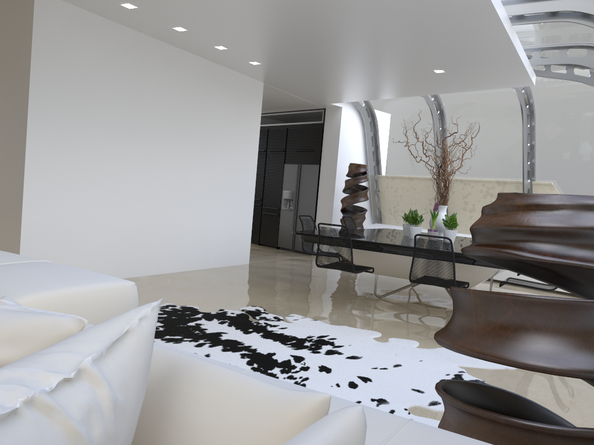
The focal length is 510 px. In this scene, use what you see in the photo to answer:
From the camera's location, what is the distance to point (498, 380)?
3584 mm

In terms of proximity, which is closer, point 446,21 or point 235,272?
point 446,21

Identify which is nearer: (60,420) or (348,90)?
(60,420)

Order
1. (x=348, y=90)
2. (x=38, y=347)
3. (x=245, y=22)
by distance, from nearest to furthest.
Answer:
(x=38, y=347)
(x=245, y=22)
(x=348, y=90)

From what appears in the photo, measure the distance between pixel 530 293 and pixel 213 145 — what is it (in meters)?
5.17

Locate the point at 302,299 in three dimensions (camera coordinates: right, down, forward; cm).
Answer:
(6, 87, 582)

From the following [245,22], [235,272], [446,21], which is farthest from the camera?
[235,272]

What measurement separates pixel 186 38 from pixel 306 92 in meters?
2.98

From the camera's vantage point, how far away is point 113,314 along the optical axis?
158cm

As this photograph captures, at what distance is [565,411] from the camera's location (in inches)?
123

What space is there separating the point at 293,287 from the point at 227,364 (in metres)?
5.09

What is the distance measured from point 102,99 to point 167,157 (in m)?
1.17

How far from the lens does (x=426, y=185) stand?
32.1ft

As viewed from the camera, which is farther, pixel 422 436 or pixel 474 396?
pixel 474 396

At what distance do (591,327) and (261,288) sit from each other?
5.11 m

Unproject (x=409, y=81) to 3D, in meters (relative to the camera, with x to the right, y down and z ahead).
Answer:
(1.58, -1.99, 7.25)

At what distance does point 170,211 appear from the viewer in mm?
6702

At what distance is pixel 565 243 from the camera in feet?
4.54

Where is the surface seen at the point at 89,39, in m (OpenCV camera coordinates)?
(-2.19, -1.94, 5.43)

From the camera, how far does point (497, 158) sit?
8732mm

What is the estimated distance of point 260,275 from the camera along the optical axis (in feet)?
23.7

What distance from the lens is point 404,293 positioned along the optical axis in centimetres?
677

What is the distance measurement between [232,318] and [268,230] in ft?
21.3
